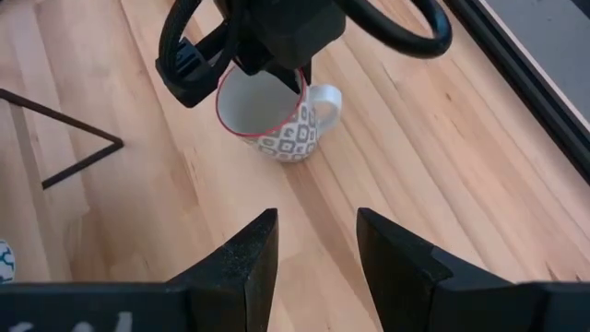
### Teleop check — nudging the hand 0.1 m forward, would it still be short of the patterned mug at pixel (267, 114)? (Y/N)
Y

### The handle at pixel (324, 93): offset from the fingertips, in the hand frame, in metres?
Head 0.018 m right, 0.023 m up and 0.191 m forward.

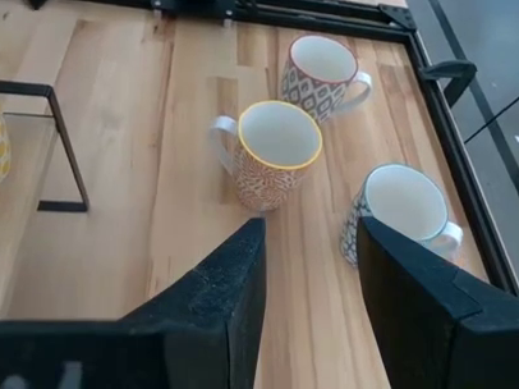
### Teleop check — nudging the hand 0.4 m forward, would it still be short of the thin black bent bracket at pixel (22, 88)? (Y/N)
N

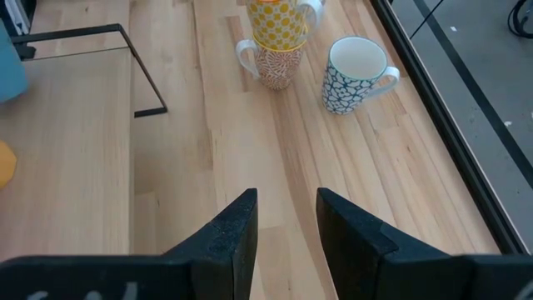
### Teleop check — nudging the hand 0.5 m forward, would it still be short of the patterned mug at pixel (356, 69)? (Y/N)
N

